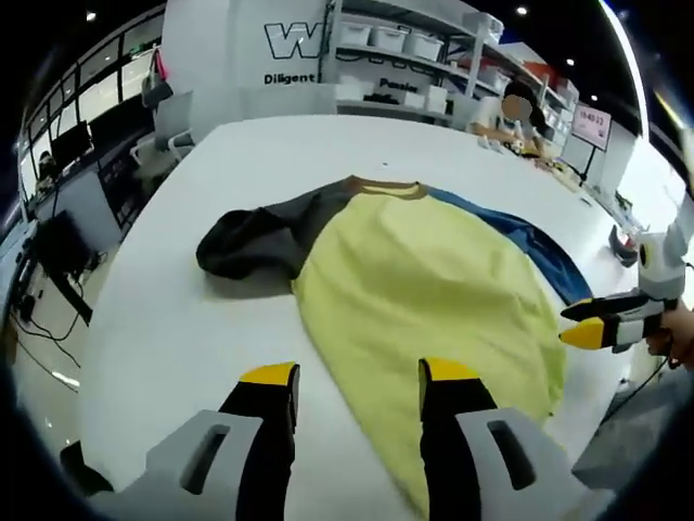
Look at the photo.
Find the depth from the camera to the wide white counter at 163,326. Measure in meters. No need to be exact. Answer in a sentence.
The depth of the wide white counter at 163,326 is 0.16 meters.
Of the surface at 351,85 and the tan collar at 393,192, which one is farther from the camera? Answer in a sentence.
Between the tan collar at 393,192 and the surface at 351,85, the object deeper in the scene is the surface at 351,85.
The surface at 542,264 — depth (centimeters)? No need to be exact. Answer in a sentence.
The estimated depth of the surface at 542,264 from the camera is 28 centimeters.
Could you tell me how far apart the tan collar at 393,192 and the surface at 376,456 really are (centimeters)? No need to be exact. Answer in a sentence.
The straight-line distance between the tan collar at 393,192 and the surface at 376,456 is 34 centimeters.
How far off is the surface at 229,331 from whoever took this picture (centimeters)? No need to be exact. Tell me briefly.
The surface at 229,331 sits 17 centimeters from the camera.
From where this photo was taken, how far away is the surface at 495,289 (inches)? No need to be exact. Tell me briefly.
The surface at 495,289 sits 7 inches from the camera.
